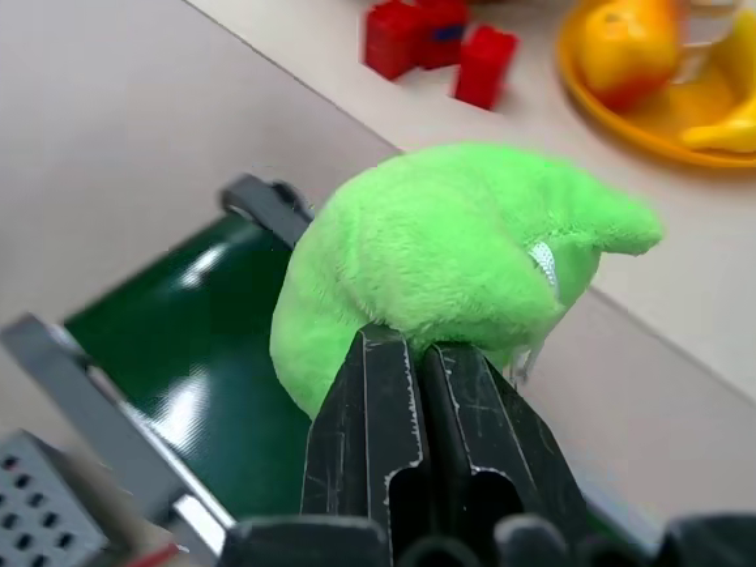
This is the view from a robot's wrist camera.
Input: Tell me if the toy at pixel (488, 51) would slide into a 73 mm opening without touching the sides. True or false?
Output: True.
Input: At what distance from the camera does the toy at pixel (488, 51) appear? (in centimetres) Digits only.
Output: 33.3
